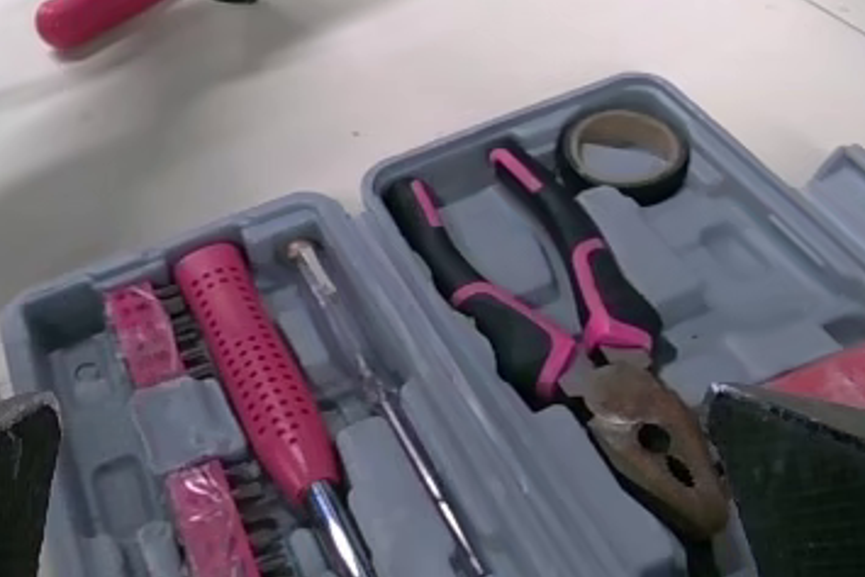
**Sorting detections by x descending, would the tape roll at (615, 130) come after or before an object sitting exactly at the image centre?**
before

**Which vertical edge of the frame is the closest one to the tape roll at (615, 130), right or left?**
right

